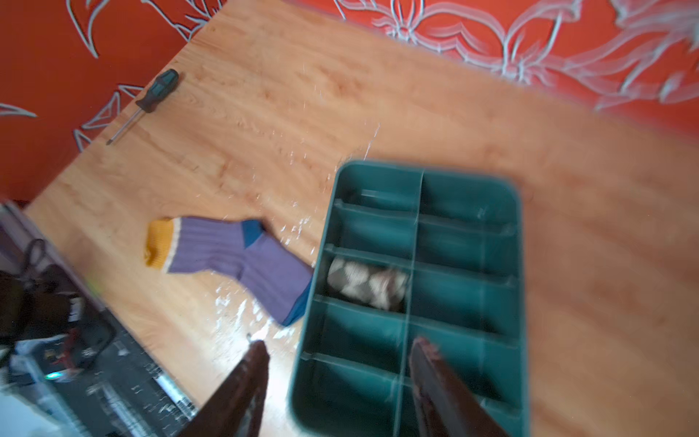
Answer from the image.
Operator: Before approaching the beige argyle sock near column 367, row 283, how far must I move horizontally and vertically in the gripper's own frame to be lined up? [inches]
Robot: right by 1.3 and down by 5.0
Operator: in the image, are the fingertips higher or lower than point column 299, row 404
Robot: higher
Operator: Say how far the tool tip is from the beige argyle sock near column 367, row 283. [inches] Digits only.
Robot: 8.7
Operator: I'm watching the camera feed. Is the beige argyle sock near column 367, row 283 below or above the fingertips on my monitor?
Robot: above
